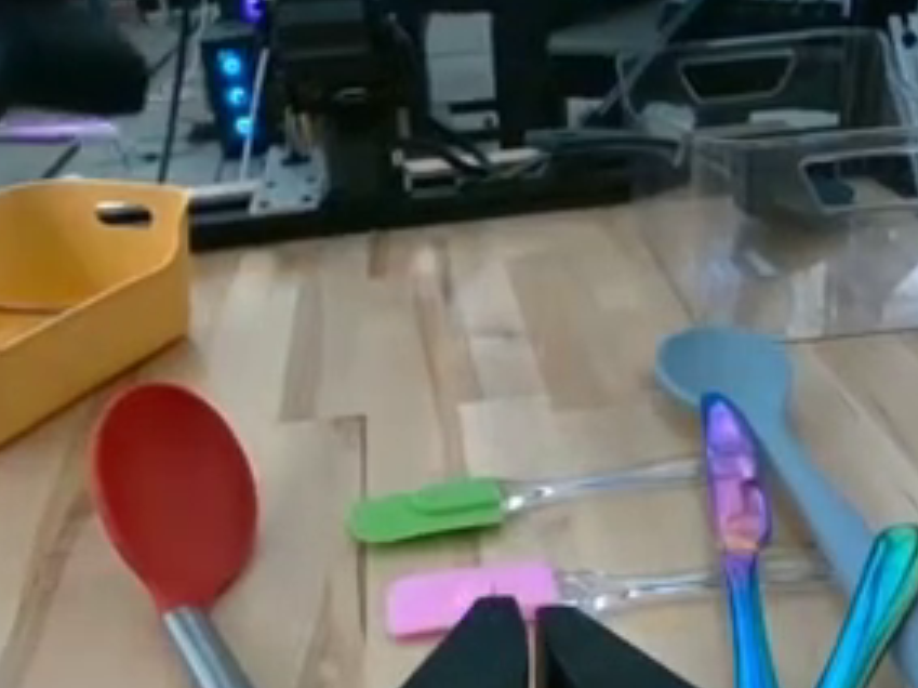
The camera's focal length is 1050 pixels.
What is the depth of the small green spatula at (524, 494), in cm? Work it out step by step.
True size: about 13.6 cm
Endpoints: (348, 524), (700, 465)
Size in the image = sqrt((700 - 348)^2 + (524 - 465)^2) = 357 px
Distance from the camera = focal length * true size / size in the image = 1050 * 13.6 / 357 = 40.0 cm
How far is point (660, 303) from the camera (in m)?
0.526
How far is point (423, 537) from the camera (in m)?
0.378
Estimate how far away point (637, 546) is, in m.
0.368
